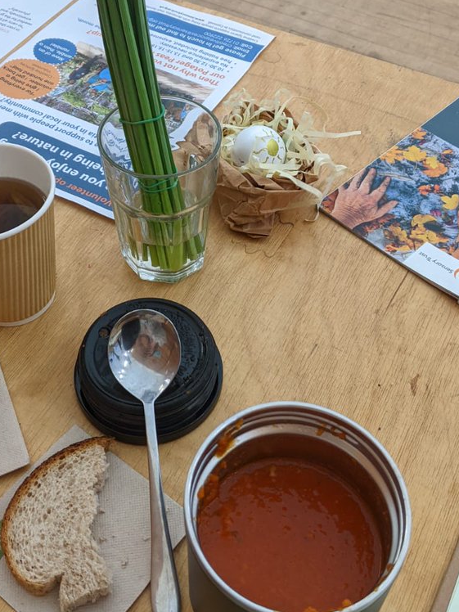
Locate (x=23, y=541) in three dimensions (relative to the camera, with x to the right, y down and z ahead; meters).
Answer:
(-0.15, 0.17, 0.55)

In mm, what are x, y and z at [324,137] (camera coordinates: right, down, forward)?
(100, -178, 786)

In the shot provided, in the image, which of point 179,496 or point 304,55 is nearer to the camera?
point 179,496

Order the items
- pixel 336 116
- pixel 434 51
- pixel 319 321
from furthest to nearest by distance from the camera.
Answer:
pixel 434 51 > pixel 336 116 > pixel 319 321

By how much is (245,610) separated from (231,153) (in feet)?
1.51

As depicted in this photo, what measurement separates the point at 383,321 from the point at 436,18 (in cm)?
151

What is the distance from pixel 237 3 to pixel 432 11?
1.67 feet

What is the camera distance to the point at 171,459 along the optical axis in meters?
0.59

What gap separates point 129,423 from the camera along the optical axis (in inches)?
23.1

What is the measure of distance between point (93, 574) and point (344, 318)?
0.31m

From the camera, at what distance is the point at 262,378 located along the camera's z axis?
64 cm

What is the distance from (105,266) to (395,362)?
11.0 inches

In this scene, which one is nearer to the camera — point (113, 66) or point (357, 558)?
point (357, 558)

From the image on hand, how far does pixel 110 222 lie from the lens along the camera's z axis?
0.75 metres

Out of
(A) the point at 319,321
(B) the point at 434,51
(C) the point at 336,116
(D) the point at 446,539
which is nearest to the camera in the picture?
(D) the point at 446,539

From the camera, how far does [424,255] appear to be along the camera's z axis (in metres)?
0.73

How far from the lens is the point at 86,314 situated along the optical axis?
0.68 metres

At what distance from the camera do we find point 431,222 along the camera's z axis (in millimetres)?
759

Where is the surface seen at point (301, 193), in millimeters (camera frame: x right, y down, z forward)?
(71, -111, 737)

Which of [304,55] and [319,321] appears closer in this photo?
[319,321]

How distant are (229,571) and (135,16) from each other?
1.30 ft

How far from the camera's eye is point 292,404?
19.0 inches

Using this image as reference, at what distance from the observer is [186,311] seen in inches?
25.3
